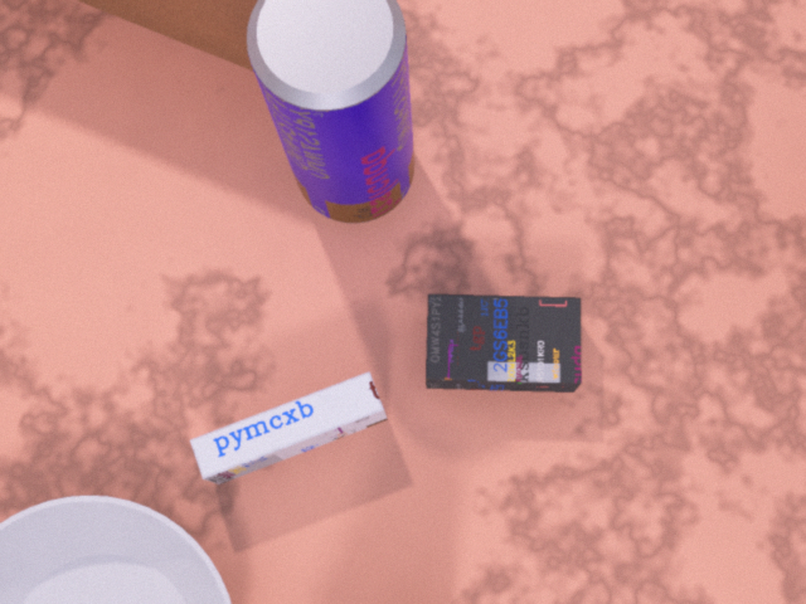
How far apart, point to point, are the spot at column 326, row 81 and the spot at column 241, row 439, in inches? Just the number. 6.0
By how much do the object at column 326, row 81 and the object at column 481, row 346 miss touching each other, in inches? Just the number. 1.8
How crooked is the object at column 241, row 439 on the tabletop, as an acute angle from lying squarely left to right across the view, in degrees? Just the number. 21
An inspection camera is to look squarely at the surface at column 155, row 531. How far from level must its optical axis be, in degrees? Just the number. 34
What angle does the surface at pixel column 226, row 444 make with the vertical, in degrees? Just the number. 90
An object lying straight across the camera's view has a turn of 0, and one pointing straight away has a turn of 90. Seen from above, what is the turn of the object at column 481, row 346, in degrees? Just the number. 2
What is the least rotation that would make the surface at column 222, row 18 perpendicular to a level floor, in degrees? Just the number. 0
